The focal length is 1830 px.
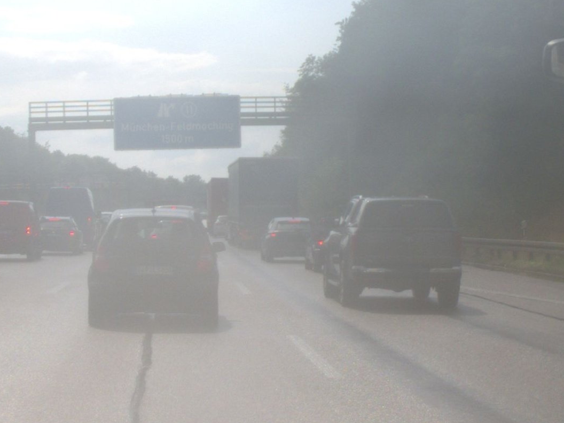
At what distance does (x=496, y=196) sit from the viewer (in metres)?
78.1

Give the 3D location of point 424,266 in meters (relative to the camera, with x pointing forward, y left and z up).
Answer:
(28.69, -2.22, -0.86)

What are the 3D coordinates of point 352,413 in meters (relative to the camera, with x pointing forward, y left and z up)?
(13.91, -0.54, -1.52)

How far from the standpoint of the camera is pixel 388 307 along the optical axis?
29.0 metres

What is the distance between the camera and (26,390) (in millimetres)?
15372

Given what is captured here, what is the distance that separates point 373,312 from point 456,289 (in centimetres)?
135

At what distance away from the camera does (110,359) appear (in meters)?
19.0

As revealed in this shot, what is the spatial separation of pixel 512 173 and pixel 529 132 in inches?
145

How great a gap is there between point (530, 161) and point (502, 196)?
2592 mm

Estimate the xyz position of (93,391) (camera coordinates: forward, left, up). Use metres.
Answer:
(15.41, 1.59, -1.51)

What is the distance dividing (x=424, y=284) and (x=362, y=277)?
99 centimetres

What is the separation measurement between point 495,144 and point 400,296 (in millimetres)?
48804

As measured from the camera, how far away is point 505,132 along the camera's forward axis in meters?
72.7

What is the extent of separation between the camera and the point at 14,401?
570 inches

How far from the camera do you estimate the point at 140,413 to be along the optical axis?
1394 centimetres

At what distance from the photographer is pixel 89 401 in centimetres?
1476

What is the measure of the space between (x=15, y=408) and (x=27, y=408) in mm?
195

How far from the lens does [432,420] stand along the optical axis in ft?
43.2
